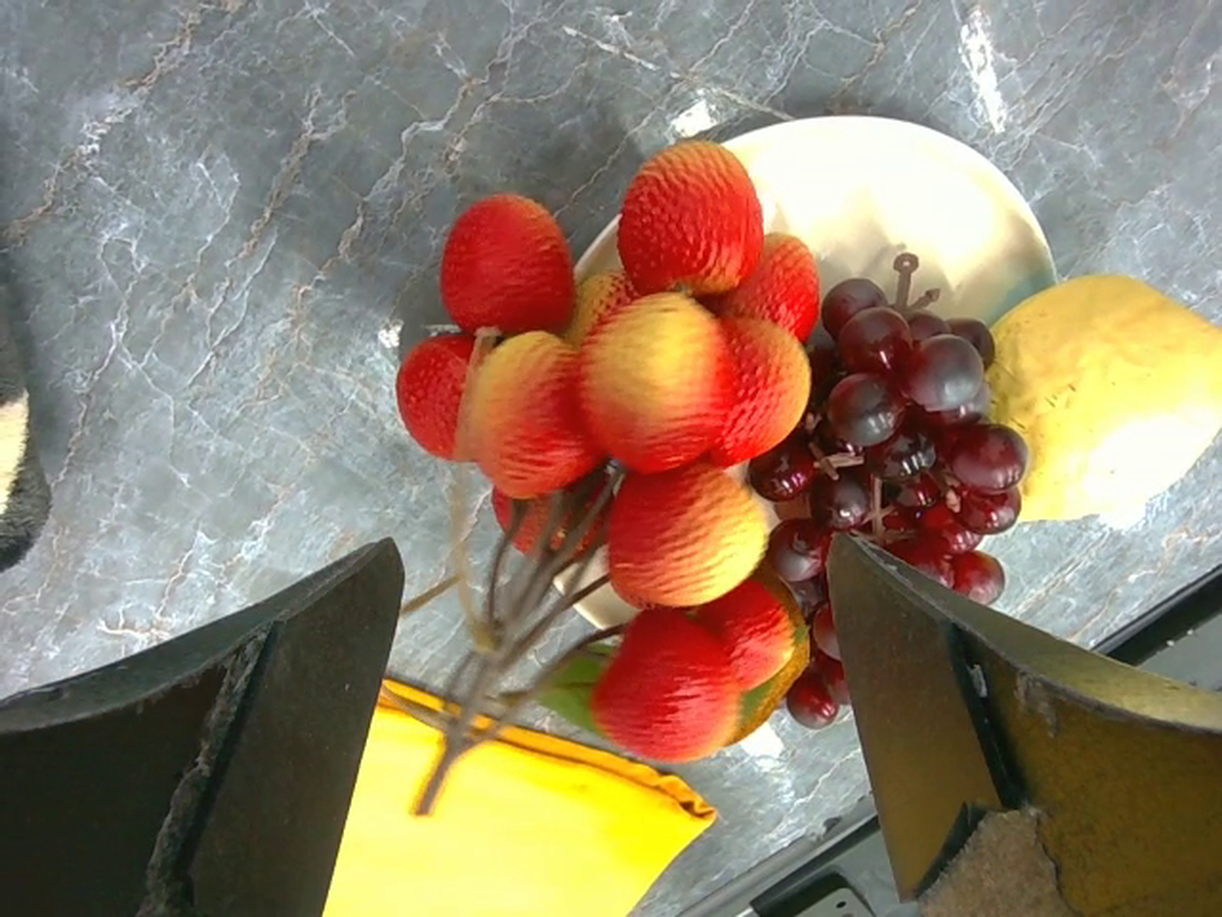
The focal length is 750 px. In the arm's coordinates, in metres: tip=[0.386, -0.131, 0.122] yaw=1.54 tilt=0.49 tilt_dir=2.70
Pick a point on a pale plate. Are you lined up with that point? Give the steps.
Pale plate: at (871, 190)
Where the gripper would land: (583, 477)
Gap right in the image ~ 0.105 m
Gap up in the image ~ 0.058 m
Image right, in the arm's axes = (cos(yaw), sin(yaw)) = (cos(1.54), sin(1.54)) = (0.031, 1.000)
Image up, in the arm's axes = (-sin(yaw), cos(yaw)) = (-1.000, 0.031)
Move = gap right * image right + gap up * image up = 0.105 * (0.031, 1.000) + 0.058 * (-1.000, 0.031) = (-0.055, 0.107) m
New position = tip + move = (0.386, -0.131) + (-0.055, 0.107) = (0.331, -0.024) m
Distance to move = sqrt((-0.055)**2 + 0.107**2) = 0.120 m
Lined up (within 0.02 m)? 0.120 >= 0.02, so no
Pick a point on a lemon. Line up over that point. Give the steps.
Lemon: at (1104, 373)
Where the gripper would land: (583, 477)
Gap right in the image ~ 0.155 m
Gap up in the image ~ 0.012 m
Image right, in the arm's axes = (cos(yaw), sin(yaw)) = (cos(1.54), sin(1.54)) = (0.031, 1.000)
Image up, in the arm's axes = (-sin(yaw), cos(yaw)) = (-1.000, 0.031)
Move = gap right * image right + gap up * image up = 0.155 * (0.031, 1.000) + 0.012 * (-1.000, 0.031) = (-0.007, 0.155) m
New position = tip + move = (0.386, -0.131) + (-0.007, 0.155) = (0.379, 0.024) m
Distance to move = sqrt((-0.007)**2 + 0.155**2) = 0.155 m
Lined up before moving (within 0.02 m)? 0.155 >= 0.02, so no
